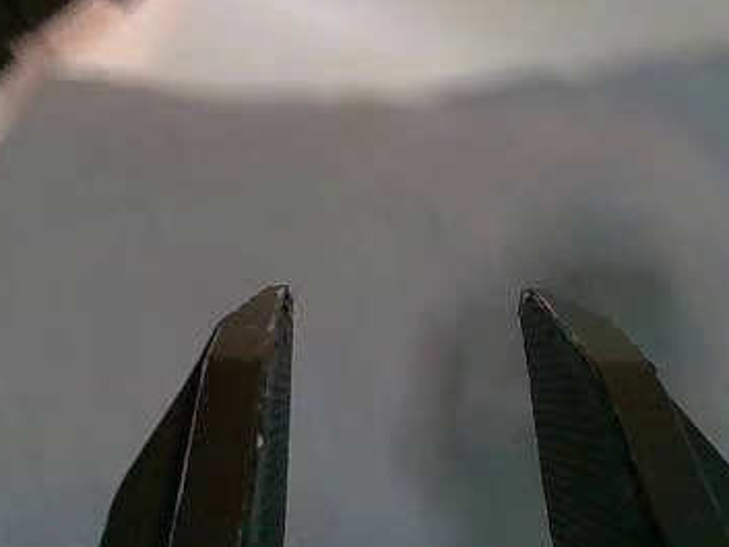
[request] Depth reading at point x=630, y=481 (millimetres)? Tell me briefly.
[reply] The image puts point x=630, y=481 at a depth of 78mm.
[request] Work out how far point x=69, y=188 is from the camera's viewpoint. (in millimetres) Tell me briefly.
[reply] The z-distance from the camera to point x=69, y=188 is 333mm.
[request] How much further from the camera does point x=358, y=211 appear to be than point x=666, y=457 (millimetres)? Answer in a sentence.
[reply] The depth gap between point x=666, y=457 and the farther point x=358, y=211 is 224mm.
